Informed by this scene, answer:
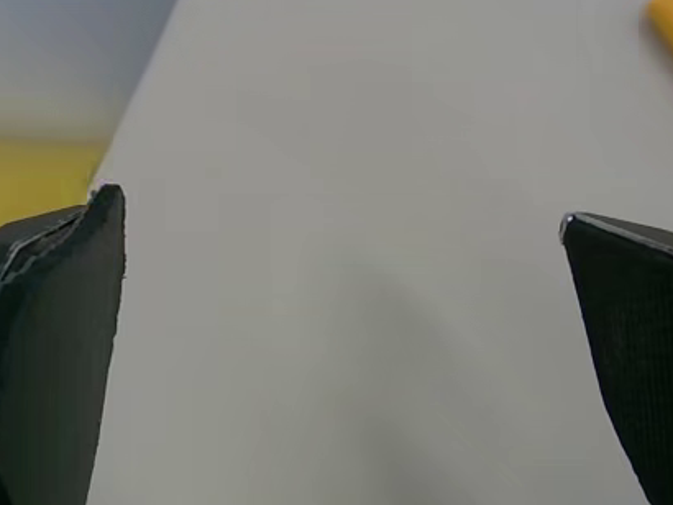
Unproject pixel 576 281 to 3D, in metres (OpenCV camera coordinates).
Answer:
(0.036, 0.004, 0.099)

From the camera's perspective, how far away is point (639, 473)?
0.081m

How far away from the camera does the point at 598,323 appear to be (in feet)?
0.300

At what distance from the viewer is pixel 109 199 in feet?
0.305

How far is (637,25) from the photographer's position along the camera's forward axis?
26.4 cm

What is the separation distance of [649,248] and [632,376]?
17 mm

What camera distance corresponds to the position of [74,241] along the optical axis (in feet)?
0.243

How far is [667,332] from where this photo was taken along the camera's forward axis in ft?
0.240

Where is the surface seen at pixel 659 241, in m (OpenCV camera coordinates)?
(0.038, -0.001, 0.077)

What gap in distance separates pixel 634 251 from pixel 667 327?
0.43 inches

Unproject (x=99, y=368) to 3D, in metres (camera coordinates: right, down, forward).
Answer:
(-0.030, 0.015, 0.082)

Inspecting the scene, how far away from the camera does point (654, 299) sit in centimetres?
7.6

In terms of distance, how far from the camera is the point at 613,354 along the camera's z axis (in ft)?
0.285

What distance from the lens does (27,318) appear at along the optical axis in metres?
0.060
